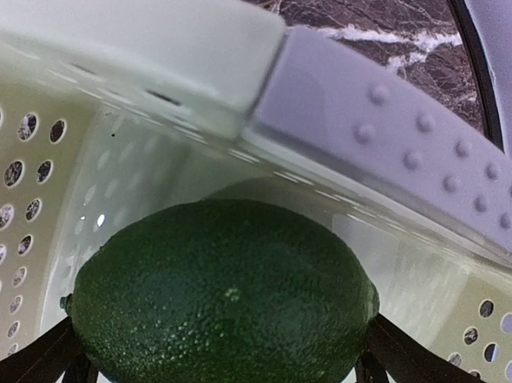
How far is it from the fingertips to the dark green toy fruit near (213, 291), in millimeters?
approx. 43 mm
